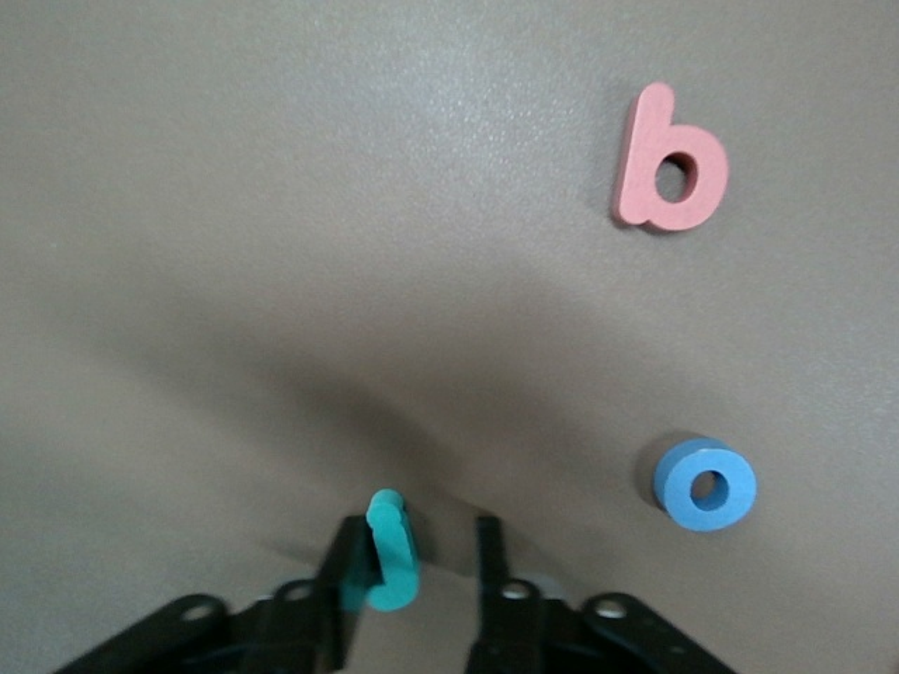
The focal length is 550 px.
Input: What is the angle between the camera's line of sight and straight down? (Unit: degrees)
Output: 10
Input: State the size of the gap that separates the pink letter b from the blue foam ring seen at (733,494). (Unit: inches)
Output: 2.2
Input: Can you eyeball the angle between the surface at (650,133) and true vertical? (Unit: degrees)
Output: 88
